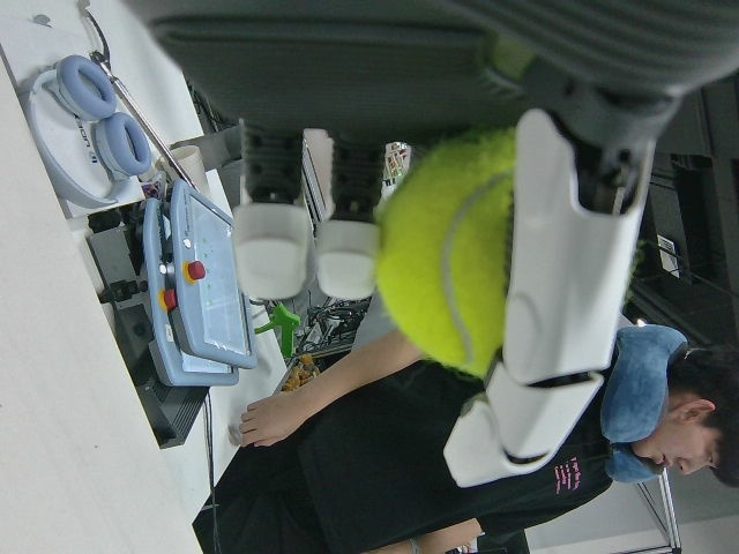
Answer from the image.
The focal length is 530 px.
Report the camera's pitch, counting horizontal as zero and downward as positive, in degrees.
10
